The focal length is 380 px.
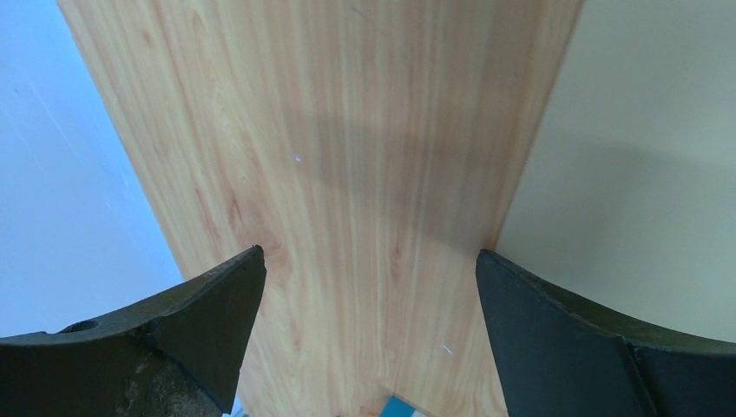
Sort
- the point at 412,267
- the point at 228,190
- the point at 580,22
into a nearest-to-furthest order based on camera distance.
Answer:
the point at 580,22 < the point at 412,267 < the point at 228,190

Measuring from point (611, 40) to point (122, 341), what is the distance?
12.3 centimetres

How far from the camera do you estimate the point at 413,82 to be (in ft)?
0.420

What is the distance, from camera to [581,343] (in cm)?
7.6

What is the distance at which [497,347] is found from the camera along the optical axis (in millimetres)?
124

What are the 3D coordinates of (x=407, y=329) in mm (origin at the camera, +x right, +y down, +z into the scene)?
(18, 65, 208)

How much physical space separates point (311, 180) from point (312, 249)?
2.00 inches

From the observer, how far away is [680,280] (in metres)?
0.111

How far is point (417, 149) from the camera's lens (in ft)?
0.465

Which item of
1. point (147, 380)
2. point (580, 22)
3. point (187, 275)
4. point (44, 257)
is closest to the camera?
point (147, 380)

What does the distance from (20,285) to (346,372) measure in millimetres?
268

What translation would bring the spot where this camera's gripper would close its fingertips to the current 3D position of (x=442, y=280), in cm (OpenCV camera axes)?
(3.2, 1.4, 2.3)

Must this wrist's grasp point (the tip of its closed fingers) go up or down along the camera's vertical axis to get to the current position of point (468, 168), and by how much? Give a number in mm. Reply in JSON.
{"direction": "up", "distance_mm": 33}

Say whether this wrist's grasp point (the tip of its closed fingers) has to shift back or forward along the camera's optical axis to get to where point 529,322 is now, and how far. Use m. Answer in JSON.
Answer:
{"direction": "back", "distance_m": 0.050}

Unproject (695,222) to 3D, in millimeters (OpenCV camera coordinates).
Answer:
(88, 3, 101)

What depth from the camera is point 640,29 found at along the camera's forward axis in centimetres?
8.7

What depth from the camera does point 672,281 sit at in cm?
11.3

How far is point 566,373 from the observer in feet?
0.268

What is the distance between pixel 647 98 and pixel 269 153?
16.0 centimetres

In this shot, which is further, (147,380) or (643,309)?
(643,309)

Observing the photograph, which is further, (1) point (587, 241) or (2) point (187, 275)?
(2) point (187, 275)

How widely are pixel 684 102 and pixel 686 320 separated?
70mm

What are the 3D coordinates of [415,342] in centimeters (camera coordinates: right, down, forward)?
(2.3, 7.4, 21.1)

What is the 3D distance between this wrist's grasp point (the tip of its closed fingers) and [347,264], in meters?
0.062

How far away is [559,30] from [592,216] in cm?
5.6

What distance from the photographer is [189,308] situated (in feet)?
0.282
